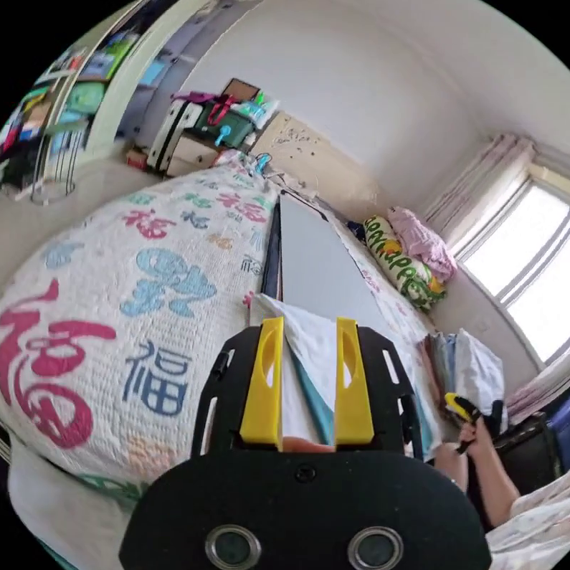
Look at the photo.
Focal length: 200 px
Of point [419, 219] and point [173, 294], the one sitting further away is point [419, 219].
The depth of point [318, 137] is one hundred ninety-three centimetres.
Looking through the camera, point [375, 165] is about two hundred eight centimetres away.
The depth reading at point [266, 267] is fifty-nine centimetres.
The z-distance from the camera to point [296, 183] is one hundred ninety-one centimetres.
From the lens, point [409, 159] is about one hundred ninety-nine centimetres away.
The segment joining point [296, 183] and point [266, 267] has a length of one hundred sixty-four centimetres.
